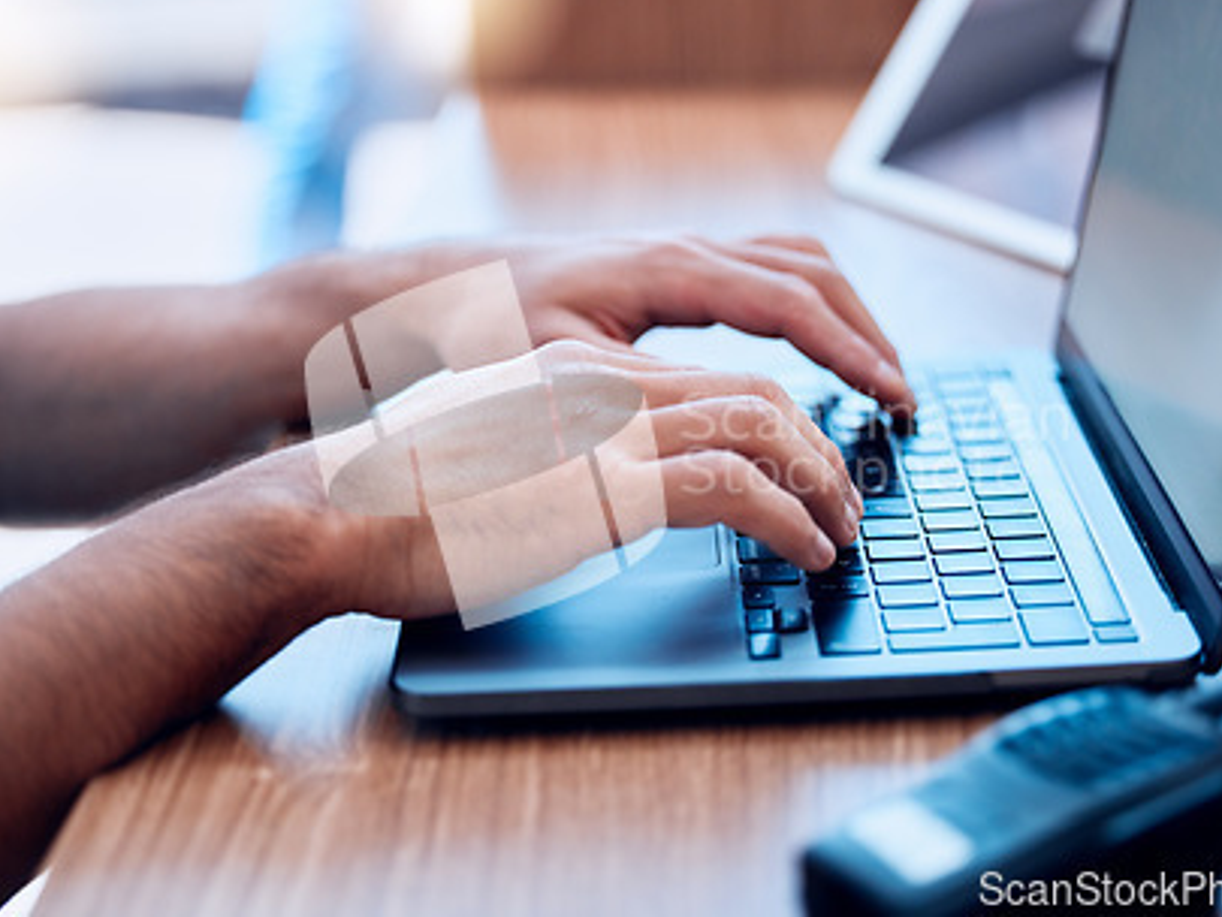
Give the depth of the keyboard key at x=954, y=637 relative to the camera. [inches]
22.7 inches
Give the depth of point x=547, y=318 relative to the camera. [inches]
28.7 inches
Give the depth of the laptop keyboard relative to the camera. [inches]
24.5 inches
